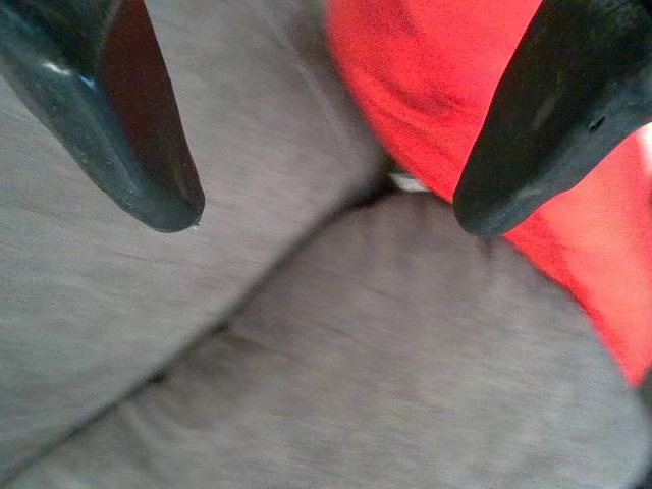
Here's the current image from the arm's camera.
Query: What's the camera's distance to the spot at (x=360, y=474)? A rough figure will do. Answer in a sentence.
Result: Looking through the camera, the spot at (x=360, y=474) is about 204 mm away.
Query: What's the camera's distance to the spot at (x=239, y=199)? A rough figure will do. Answer in a sentence.
Result: Looking through the camera, the spot at (x=239, y=199) is about 212 mm away.
Query: What's the camera's distance to the spot at (x=341, y=445)? A rough figure will do. Answer in a sentence.
Result: Looking through the camera, the spot at (x=341, y=445) is about 205 mm away.
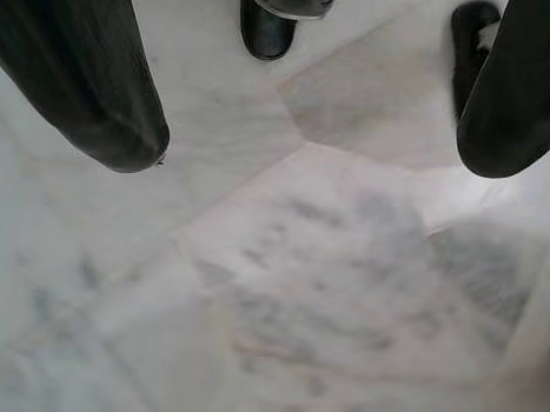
Query: What's the camera's distance to the spot at (x=355, y=47)? A rough figure will do. Answer in a sentence.
Result: Looking through the camera, the spot at (x=355, y=47) is about 612 mm away.
Query: What's the camera's distance to the spot at (x=266, y=73)? A rough figure will do. Answer in a sentence.
Result: Looking through the camera, the spot at (x=266, y=73) is about 616 mm away.
Query: What's the camera's distance to the spot at (x=436, y=329)? A rough figure will do. Answer in a sentence.
Result: Looking through the camera, the spot at (x=436, y=329) is about 678 mm away.
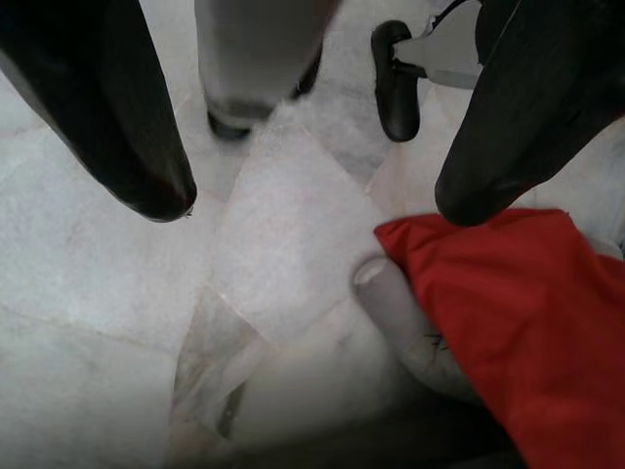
Query: What's the camera's distance to the spot at (x=152, y=92)? A rough figure will do. Answer in a sentence.
Result: Looking through the camera, the spot at (x=152, y=92) is about 74 mm away.
Query: What's the camera's distance to the spot at (x=96, y=326)? A rough figure will do. Answer in a sentence.
Result: Looking through the camera, the spot at (x=96, y=326) is about 592 mm away.
Query: What's the camera's distance to the spot at (x=381, y=159)? A rough figure will do. Answer in a sentence.
Result: Looking through the camera, the spot at (x=381, y=159) is about 661 mm away.
